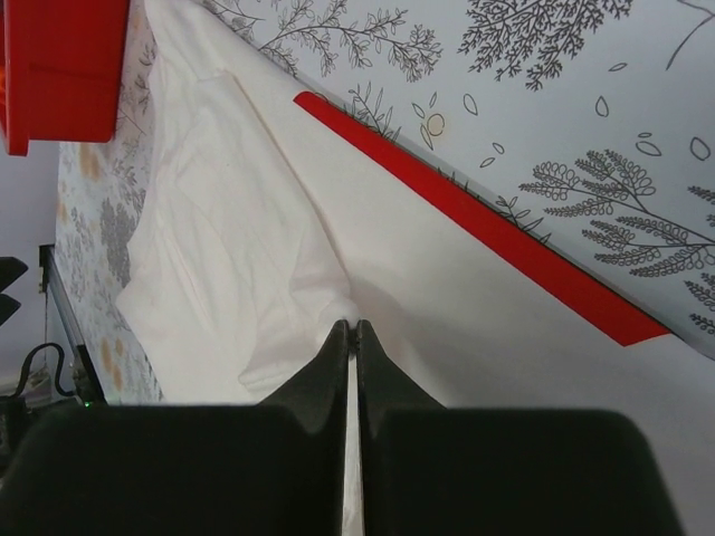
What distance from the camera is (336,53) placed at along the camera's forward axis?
0.593 feet

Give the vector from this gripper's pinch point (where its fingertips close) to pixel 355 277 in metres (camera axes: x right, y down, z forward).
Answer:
(0.001, -0.017, 0.026)

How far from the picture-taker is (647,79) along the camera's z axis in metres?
0.105

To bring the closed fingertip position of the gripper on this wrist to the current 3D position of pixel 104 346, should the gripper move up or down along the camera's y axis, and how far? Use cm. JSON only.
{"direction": "down", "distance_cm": 6.3}

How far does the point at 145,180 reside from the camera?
34.9 centimetres

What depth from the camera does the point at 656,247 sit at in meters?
0.107

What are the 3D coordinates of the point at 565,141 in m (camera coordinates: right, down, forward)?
(0.057, -0.036, 0.120)

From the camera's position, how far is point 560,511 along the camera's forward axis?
1.15 inches

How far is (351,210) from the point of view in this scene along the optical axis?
173 millimetres

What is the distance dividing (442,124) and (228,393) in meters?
0.191

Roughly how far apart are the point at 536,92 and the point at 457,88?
0.089 ft

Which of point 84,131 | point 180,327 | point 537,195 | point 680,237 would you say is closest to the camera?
point 680,237

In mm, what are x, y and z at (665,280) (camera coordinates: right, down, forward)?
(75, 2, 106)

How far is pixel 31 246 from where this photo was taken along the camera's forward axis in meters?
0.668

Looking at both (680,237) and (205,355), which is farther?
(205,355)

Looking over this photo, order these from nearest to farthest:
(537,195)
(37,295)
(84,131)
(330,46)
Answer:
1. (537,195)
2. (330,46)
3. (84,131)
4. (37,295)

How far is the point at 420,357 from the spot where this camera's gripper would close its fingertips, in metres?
0.027

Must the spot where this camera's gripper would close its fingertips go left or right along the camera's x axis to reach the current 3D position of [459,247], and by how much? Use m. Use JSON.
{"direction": "right", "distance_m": 0.034}

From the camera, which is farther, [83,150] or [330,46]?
[83,150]

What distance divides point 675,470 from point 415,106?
0.427 feet

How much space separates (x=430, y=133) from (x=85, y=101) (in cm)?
34.0

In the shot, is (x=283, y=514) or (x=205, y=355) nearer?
(x=283, y=514)

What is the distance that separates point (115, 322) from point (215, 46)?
0.321m

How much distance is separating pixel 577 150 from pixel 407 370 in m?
0.091

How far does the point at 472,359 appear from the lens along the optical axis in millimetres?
141

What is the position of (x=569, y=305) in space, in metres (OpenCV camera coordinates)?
(0.057, 0.009, 0.117)

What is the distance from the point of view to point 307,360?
7.48 inches
